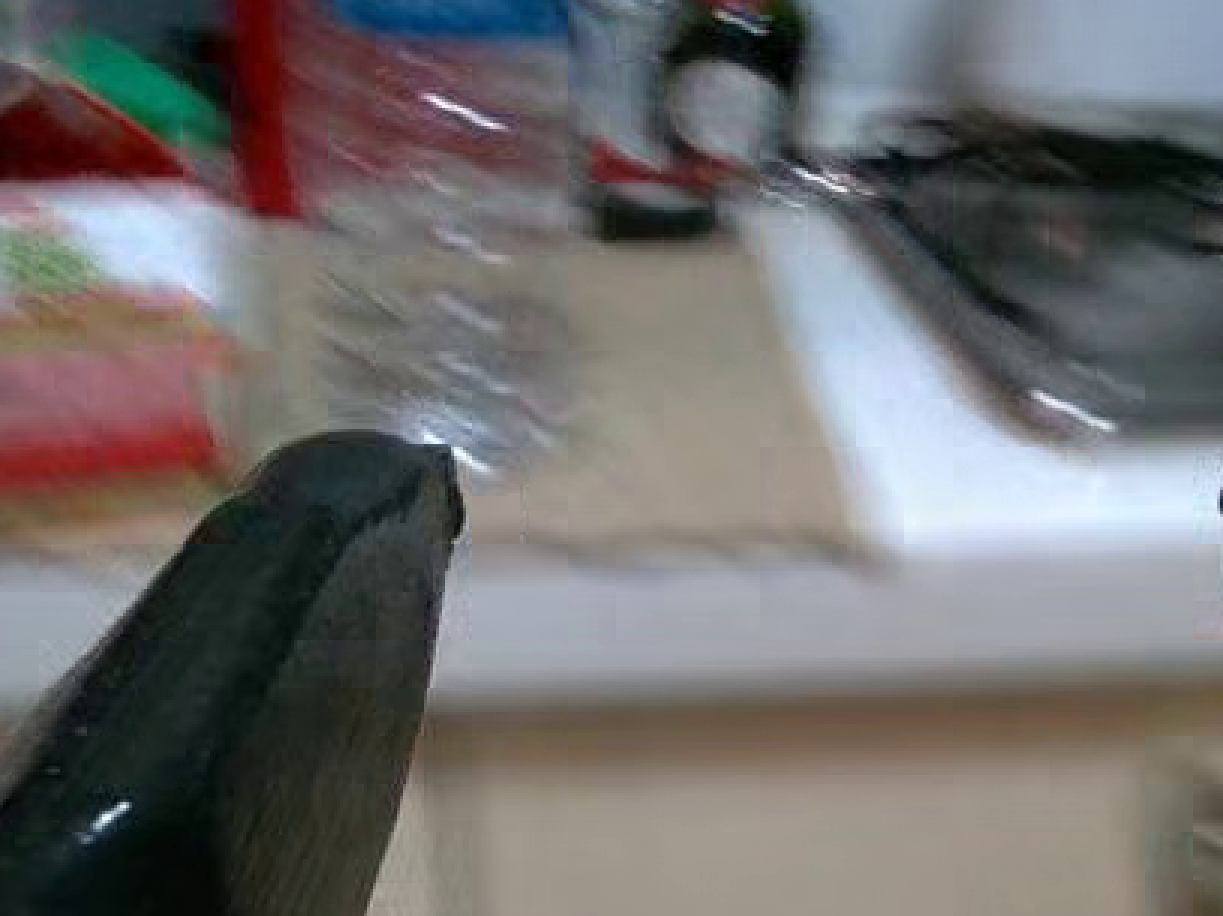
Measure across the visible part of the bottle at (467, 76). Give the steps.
True size: about 6.9 cm
Endpoints: (289, 76), (569, 76)
Size in the image = 569 - 289 = 280 px
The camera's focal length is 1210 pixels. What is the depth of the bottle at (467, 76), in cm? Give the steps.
Depth = focal length * true size / size in the image = 1210 * 6.9 / 280 = 29.8 cm
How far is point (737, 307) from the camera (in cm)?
45.9
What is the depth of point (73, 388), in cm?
27.4
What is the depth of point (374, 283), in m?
0.312
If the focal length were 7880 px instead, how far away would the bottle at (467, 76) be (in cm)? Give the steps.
Depth = focal length * true size / size in the image = 7880 * 6.9 / 280 = 194.2 cm
